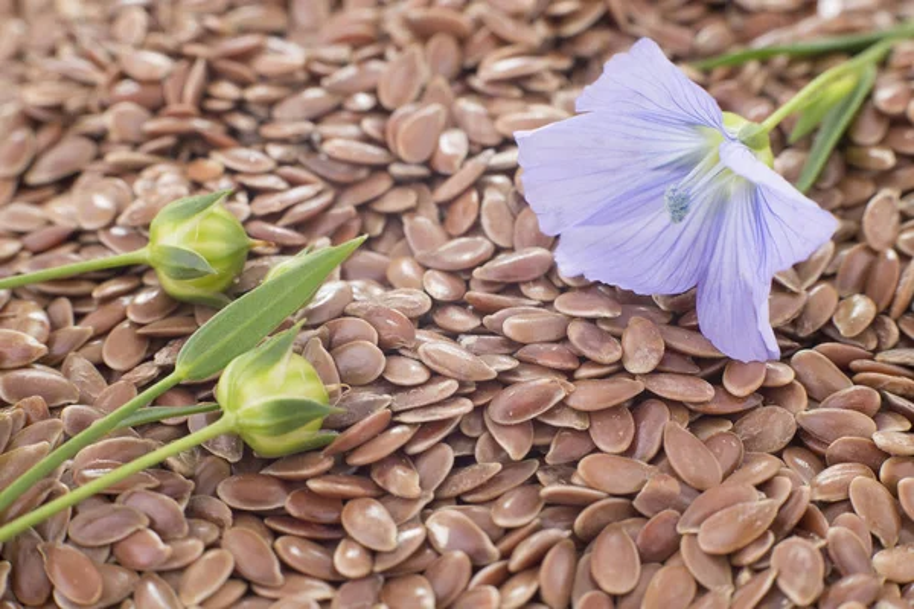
Query: More than 4cm between the camera and the green flower bud @ (274,399)? Answer in JSON.
Result: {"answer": true}
Query: how far between the flower petal @ (754,255) and the green flower bud @ (274,399)
In cm, please. Answer in JSON.
Result: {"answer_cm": 3.0}
Query: Guess how far the green leaf @ (258,314) is from the lens. In cm, please. Answer in JSON.
Result: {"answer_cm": 8.5}
Query: How far does the purple flower @ (671,197) sit from the brown seed @ (835,424) (cm)? Answer in JSON.
Result: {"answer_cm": 1.7}
Query: What distance separates the green stem @ (826,82) from the camera (cm)? Answer in JSON.
Result: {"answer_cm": 10.1}
